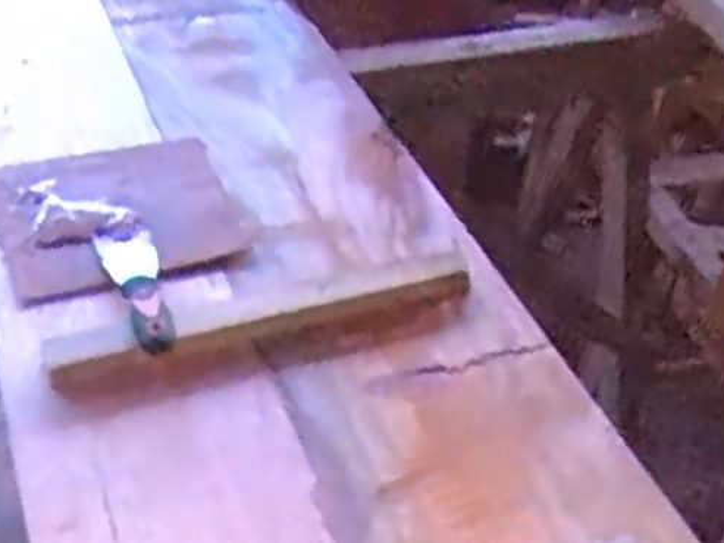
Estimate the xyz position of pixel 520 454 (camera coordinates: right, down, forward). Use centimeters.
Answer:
(12.5, 14.4, 76.8)

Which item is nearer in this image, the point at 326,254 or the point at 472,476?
the point at 472,476

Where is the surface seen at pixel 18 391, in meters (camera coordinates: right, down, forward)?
(-0.272, 0.095, 0.793)

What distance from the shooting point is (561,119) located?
1521 mm

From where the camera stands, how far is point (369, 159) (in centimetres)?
109.5

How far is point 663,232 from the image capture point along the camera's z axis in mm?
1554

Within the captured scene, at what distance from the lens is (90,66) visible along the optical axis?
1.19 meters

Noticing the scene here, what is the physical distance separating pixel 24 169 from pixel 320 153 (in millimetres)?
310

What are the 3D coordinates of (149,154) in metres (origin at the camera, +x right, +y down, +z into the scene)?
(-0.227, -0.125, 1.059)

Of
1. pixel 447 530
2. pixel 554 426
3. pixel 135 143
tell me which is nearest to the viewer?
pixel 447 530

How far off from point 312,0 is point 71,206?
3.907ft

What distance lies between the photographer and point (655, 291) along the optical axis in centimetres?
160.8

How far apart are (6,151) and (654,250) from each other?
0.98 m

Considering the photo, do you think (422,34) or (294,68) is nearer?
(294,68)

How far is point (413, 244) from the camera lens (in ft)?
3.14

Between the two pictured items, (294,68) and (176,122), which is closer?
(176,122)

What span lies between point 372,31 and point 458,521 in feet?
4.33

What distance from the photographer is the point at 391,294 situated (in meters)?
0.89

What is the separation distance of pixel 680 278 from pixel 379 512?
3.238 feet

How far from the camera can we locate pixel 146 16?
1332 millimetres

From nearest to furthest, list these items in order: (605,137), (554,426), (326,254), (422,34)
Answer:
(554,426), (326,254), (605,137), (422,34)

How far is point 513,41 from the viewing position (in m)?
1.43

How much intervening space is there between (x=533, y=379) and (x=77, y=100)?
629 millimetres
